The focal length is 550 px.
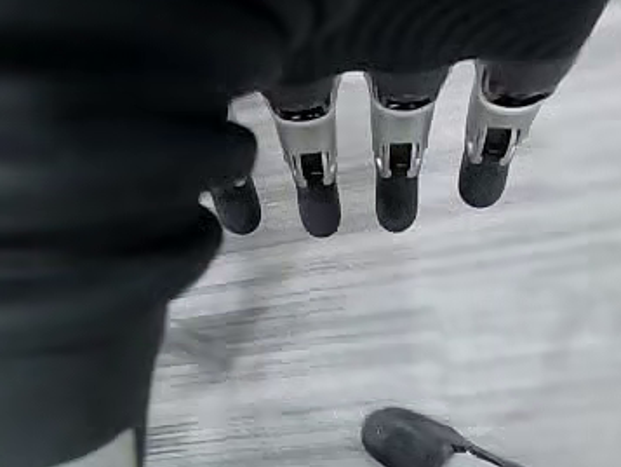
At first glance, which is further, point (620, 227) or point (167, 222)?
point (620, 227)

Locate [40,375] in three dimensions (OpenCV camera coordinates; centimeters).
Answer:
(-3.0, 1.6, 6.1)

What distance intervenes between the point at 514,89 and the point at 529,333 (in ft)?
1.722

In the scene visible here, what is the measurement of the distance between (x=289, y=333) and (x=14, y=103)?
605 mm

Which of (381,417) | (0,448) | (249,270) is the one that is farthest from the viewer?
(249,270)

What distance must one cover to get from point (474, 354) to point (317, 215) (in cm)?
44.2

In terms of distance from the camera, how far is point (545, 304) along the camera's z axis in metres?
0.592

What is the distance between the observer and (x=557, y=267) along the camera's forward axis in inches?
23.83

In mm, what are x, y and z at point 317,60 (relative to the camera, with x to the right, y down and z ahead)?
(1, -25, 84)

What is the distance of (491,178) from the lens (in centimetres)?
16.2

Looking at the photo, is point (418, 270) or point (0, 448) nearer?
point (0, 448)

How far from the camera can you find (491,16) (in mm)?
83

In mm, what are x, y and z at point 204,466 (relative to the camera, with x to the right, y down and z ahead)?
(-119, 261, 600)

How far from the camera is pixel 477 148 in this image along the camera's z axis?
0.151m

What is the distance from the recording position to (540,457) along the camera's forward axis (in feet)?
1.720

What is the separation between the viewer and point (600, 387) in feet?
1.788

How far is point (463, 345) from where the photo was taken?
59.3 centimetres

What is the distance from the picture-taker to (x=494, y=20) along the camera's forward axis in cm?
8.4

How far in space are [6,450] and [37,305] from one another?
20 millimetres

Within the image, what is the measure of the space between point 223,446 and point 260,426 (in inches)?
1.86

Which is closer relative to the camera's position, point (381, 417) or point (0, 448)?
point (0, 448)

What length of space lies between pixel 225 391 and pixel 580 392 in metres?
0.390

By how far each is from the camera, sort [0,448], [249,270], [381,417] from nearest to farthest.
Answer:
[0,448] → [381,417] → [249,270]
